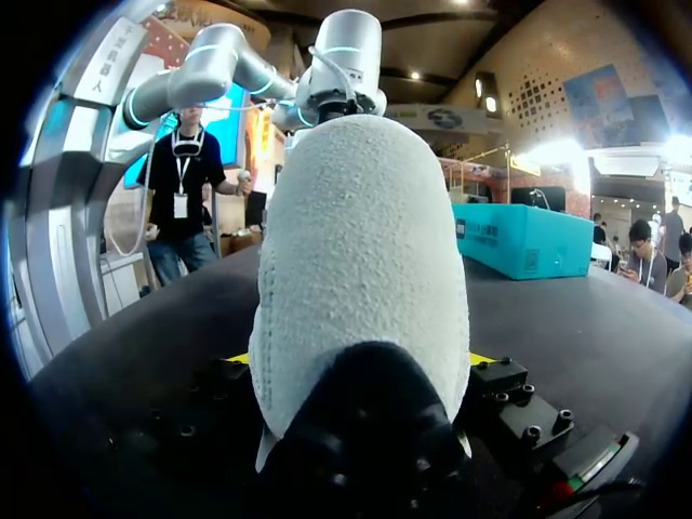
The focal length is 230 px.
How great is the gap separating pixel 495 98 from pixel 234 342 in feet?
23.534

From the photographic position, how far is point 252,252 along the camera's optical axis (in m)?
0.595

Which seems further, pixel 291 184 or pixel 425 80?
pixel 425 80

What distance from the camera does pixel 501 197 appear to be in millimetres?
5096

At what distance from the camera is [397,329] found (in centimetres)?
5.5

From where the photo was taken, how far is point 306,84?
8.81 inches

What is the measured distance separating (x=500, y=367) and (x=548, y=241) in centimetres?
42.1

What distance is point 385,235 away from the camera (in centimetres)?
6.1

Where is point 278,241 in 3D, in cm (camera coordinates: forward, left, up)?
(6.5, 2.5, 0.7)

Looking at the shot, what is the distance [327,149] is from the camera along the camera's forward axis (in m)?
0.067

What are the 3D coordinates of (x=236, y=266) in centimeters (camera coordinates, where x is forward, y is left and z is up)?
(44.0, 27.1, -0.1)

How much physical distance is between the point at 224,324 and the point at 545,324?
14.20 inches

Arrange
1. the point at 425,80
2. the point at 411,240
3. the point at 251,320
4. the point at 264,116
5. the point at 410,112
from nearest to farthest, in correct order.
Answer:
the point at 411,240 < the point at 251,320 < the point at 264,116 < the point at 425,80 < the point at 410,112

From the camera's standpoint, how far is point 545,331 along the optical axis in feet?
0.597

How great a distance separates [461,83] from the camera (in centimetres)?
441.2

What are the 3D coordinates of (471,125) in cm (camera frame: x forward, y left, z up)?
(478.7, -299.3, 379.8)

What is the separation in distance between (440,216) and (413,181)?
0.014m

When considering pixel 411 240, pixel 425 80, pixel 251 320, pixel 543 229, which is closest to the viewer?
pixel 411 240

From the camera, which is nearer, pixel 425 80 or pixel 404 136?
pixel 404 136

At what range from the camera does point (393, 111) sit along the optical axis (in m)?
5.492

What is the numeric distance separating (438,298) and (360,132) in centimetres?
6.0

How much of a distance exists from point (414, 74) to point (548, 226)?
21.219ft

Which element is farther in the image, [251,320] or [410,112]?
[410,112]
